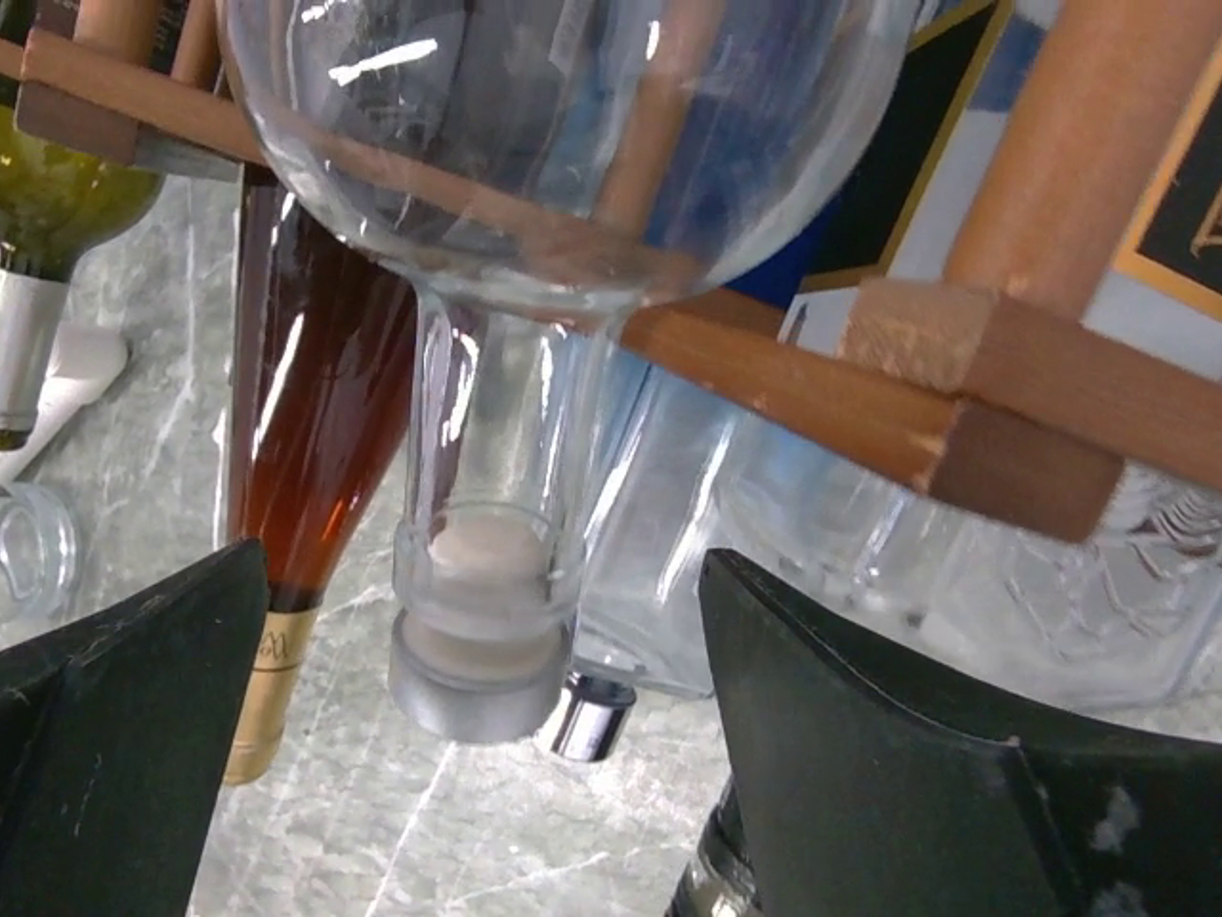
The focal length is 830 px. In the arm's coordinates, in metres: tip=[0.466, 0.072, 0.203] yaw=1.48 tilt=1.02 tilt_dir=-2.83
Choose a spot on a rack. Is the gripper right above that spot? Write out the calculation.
Rack: at (976, 400)
Where the gripper would land: (479, 558)
Gap right in the picture ≈ 0.082 m
Gap up in the picture ≈ 0.019 m
Picture right, in the arm's axes = (cos(yaw), sin(yaw)) = (cos(1.48), sin(1.48)) = (0.091, 0.996)
Picture up, in the arm's axes = (-sin(yaw), cos(yaw)) = (-0.996, 0.091)
Move = gap right × picture right + gap up × picture up = 0.082 × (0.091, 0.996) + 0.019 × (-0.996, 0.091) = (-0.011, 0.083) m
New position = tip + move = (0.466, 0.072) + (-0.011, 0.083) = (0.455, 0.155) m
Length of the move = √((-0.011)² + 0.083²) = 0.084 m
Lined up (within 0.02 m)? 0.084 ≥ 0.02, so no
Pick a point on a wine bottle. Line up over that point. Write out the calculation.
Wine bottle: at (325, 306)
Where the gripper would land: (479, 558)
Gap right in the picture ≈ -0.062 m
Gap up in the picture ≈ 0.057 m
Picture right, in the arm's axes = (cos(yaw), sin(yaw)) = (cos(1.48), sin(1.48)) = (0.091, 0.996)
Picture up, in the arm's axes = (-sin(yaw), cos(yaw)) = (-0.996, 0.091)
Move = gap right × picture right + gap up × picture up = -0.062 × (0.091, 0.996) + 0.057 × (-0.996, 0.091) = (-0.062, -0.057) m
New position = tip + move = (0.466, 0.072) + (-0.062, -0.057) = (0.404, 0.015) m
Length of the move = √((-0.062)² + (-0.057)²) = 0.084 m
Lined up before moving (within 0.02 m)? 0.084 ≥ 0.02, so no
